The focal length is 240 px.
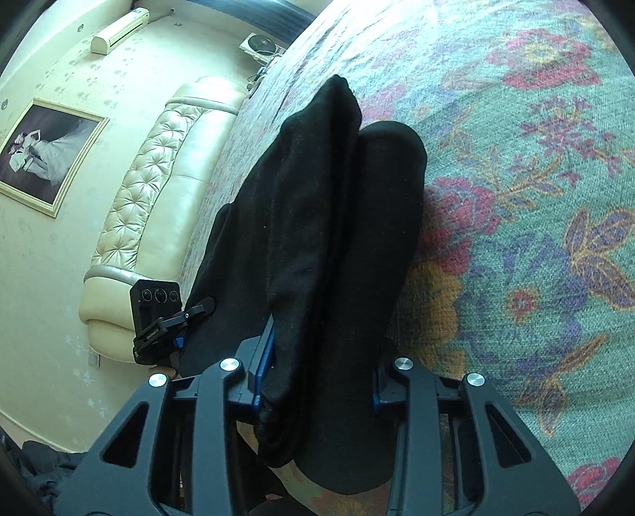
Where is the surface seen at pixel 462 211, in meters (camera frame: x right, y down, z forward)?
(0.069, -0.022, 0.100)

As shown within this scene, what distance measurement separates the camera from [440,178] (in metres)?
0.12

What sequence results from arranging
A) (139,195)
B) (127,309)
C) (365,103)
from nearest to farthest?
(365,103) → (127,309) → (139,195)

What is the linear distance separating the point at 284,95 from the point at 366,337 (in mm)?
602

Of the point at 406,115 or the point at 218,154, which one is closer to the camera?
the point at 406,115

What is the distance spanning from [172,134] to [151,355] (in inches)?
62.55

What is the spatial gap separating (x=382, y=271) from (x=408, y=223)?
22 millimetres

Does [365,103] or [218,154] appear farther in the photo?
[218,154]

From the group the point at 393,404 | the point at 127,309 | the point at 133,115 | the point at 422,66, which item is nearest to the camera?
the point at 393,404

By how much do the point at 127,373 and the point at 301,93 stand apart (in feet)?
4.90

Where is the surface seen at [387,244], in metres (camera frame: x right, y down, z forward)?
(0.028, -0.006, 0.094)

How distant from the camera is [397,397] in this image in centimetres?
6.8

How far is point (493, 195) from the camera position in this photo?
0.09 m

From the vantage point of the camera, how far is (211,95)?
138.3cm

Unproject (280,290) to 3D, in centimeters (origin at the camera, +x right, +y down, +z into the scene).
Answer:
(-1.7, 1.4, 10.8)

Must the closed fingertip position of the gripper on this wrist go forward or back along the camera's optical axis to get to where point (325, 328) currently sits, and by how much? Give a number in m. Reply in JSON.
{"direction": "back", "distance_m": 0.028}

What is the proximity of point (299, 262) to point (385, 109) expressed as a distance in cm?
15.3

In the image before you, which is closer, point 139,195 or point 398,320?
point 398,320

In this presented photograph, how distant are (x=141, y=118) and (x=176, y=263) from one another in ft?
4.54

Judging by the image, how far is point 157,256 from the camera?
1.10m

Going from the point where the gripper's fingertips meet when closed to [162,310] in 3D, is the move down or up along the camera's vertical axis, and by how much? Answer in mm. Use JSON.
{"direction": "down", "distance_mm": 40}

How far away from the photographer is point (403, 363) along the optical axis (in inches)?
3.13

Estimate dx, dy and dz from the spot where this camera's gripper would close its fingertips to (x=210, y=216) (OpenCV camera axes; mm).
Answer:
(-405, -194, 720)

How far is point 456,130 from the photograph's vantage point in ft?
0.36

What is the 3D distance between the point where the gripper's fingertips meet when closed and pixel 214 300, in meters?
0.14

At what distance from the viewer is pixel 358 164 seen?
0.10m

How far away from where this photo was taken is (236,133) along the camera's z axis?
3.649 ft
